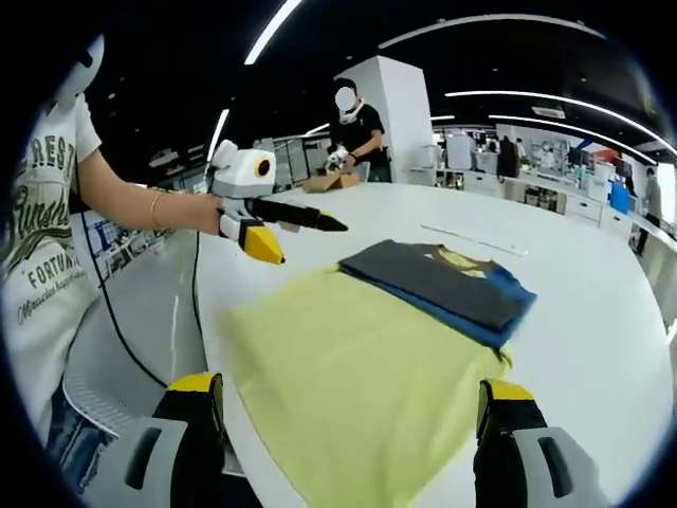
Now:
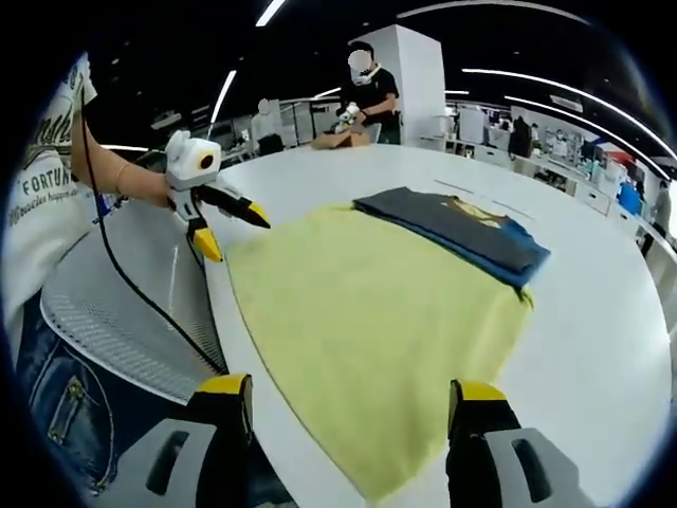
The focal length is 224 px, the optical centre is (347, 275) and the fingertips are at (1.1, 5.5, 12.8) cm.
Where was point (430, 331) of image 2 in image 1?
[403, 406]
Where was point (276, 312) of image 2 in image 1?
[267, 390]
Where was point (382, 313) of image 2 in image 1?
[360, 390]
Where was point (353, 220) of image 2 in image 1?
[338, 285]
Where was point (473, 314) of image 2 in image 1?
[447, 385]
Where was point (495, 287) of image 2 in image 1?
[473, 351]
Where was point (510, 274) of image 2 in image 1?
[490, 334]
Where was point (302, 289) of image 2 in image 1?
[288, 367]
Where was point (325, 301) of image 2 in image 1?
[309, 378]
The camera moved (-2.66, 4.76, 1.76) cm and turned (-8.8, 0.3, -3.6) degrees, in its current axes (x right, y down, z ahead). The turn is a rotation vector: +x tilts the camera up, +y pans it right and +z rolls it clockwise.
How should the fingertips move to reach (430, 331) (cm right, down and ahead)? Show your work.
In image 1: (403, 406)
Lens distortion: noticeable, but triangulation still works here
With the camera's turn undone = (403, 406) rotated by (8.8, -0.3, 3.6) degrees = (391, 366)
Disparity in x = 391 - 430 = -39 px
Pixels from centre = 391 - 347 = 44 px
Depth = (focal length * move right - pixels from centre * move ahead) / disparity = (224 * (-2.66) - 44 * 1.76) / (-39) = (-595.84 - 77.44) / (-39) = -673.28 / (-39) = 17.3 cm
Right of the camera ≈ 6.8 cm
Down from the camera ≈ 4.7 cm
Offset = (right, down, depth) - fingertips = (6.8, 4.7, 17.3) - (1.1, 5.5, 12.8) = (5.7, -0.8, 4.5) cm
Between the fingers? no
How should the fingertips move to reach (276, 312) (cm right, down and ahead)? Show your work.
In image 1: (267, 390)
Lens distortion: too large to triangulate
Depth ≈ 21.0 cm
Right of the camera ≈ -7.0 cm
Down from the camera ≈ 3.7 cm
Offset = (right, down, depth) - fingertips = (-7.0, 3.7, 21.0) - (1.1, 5.5, 12.8) = (-8.1, -1.8, 8.2) cm
Between the fingers? no
